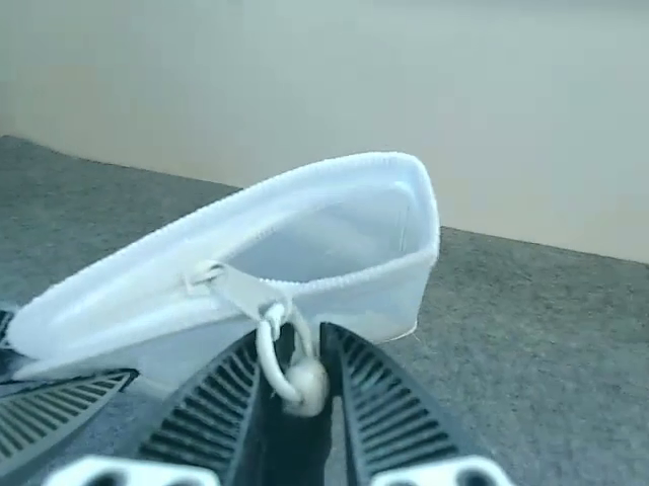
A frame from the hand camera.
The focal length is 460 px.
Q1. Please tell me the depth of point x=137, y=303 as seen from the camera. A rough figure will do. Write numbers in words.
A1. Fourteen centimetres.

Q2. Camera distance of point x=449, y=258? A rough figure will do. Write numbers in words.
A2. Forty-two centimetres.

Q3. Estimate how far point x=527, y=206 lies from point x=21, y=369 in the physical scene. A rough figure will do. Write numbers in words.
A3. Forty centimetres.

